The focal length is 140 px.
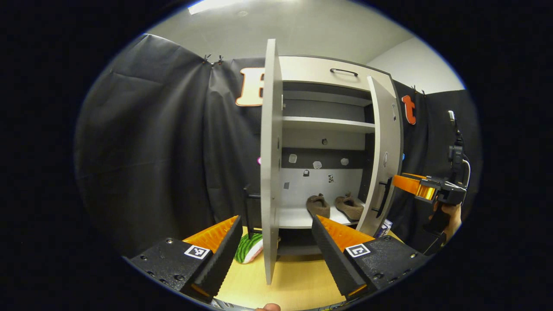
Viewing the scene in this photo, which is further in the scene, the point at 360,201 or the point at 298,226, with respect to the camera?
the point at 360,201

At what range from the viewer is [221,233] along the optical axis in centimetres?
9.7

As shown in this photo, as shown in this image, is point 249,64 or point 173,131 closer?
point 173,131

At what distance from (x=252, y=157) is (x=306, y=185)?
14.08 inches

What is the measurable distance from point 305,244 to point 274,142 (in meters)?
0.64

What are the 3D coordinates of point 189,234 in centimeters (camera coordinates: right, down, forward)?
(-46.7, 46.8, 52.0)

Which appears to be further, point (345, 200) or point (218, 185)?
point (218, 185)

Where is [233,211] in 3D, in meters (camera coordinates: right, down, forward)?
(-0.285, 0.407, 0.837)

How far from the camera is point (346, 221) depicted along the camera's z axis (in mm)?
468

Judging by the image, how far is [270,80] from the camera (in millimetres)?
177

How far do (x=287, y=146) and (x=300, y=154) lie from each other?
87 millimetres

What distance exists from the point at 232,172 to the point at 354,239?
777mm

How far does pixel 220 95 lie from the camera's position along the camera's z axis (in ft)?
2.34

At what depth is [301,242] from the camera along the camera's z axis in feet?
1.89

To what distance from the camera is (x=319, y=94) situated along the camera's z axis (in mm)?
558

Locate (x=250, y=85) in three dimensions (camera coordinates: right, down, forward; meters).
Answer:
(-0.156, -0.504, 0.731)

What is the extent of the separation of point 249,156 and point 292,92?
0.46 meters

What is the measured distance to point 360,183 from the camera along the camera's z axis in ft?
2.36

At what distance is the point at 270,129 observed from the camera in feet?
0.60

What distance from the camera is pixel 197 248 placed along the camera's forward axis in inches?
2.38

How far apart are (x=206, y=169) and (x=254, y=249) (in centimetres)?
56.5
